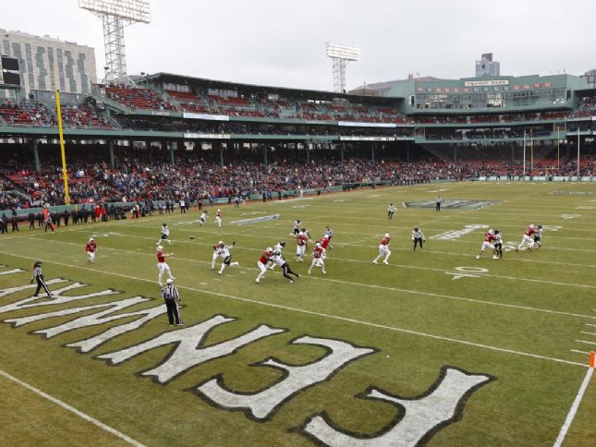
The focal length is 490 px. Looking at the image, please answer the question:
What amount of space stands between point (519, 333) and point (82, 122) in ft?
167

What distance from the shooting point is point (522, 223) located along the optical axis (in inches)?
1183

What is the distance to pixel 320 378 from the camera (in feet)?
32.2

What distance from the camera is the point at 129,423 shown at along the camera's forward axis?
8572 millimetres

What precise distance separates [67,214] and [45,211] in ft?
7.58

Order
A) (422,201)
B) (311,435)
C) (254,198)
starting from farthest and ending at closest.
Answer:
(254,198) → (422,201) → (311,435)

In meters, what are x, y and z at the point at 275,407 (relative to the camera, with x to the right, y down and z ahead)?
(-0.39, 3.28, 8.79)

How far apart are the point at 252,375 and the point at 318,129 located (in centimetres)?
7168

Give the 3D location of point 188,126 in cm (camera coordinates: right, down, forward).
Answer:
(-1388, -1237, 6405)

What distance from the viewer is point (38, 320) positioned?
14570 mm

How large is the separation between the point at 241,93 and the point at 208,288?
63.2 metres

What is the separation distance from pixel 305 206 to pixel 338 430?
38.3 m

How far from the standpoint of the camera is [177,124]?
207 ft

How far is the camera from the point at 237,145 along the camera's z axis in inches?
2846

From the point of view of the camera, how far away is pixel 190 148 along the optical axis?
67.4 metres

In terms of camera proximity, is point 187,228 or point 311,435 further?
point 187,228

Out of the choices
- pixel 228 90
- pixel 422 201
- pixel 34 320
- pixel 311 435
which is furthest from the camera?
pixel 228 90

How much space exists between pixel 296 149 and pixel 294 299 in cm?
6500

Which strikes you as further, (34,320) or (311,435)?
(34,320)

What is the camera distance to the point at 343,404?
8.80m

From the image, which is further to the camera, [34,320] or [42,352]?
[34,320]

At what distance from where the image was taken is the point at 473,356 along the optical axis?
34.6ft

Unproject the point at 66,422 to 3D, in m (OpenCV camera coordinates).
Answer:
(-3.97, 3.43, 8.76)
